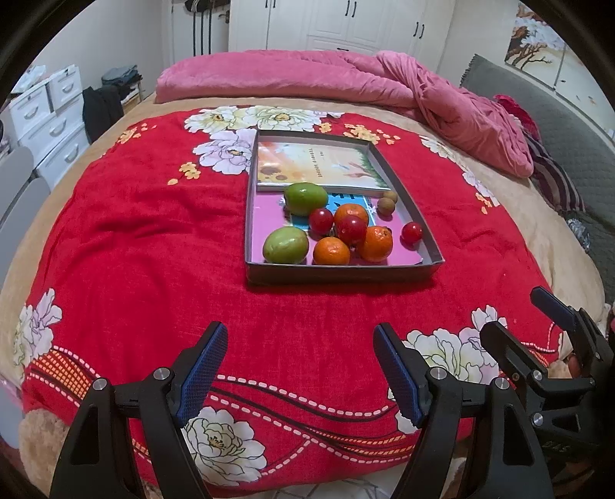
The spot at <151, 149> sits 0.349 m from the camera.
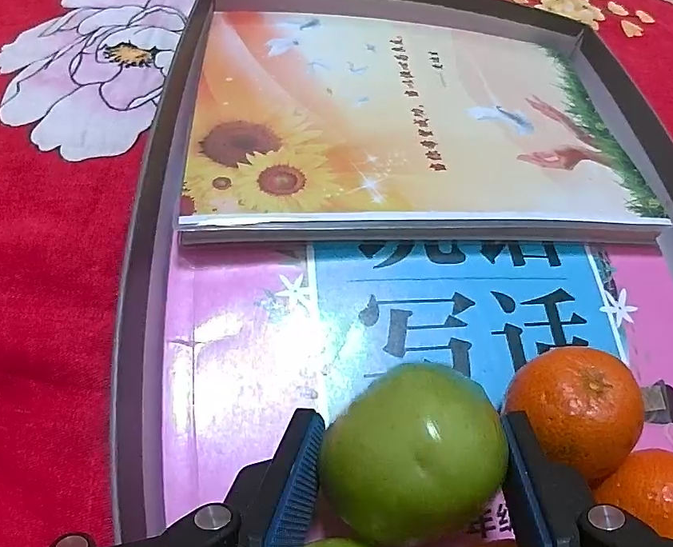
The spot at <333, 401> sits 0.142 m from the camera.
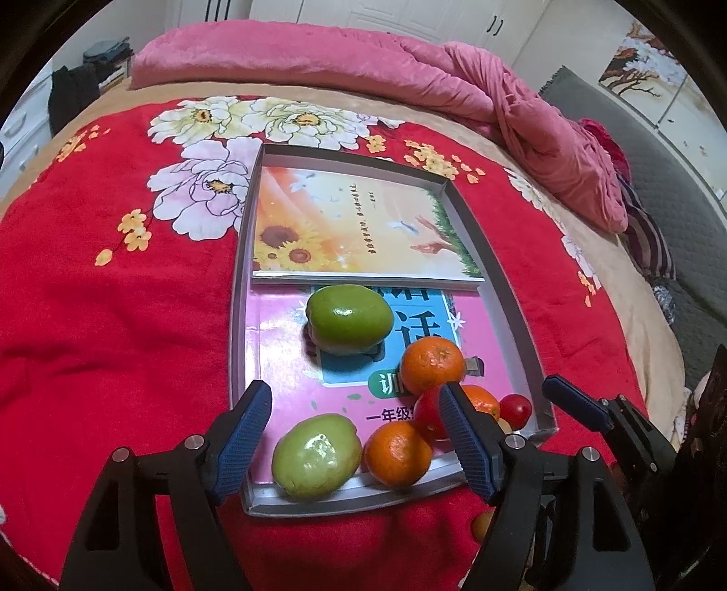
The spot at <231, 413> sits 0.089 m from the camera.
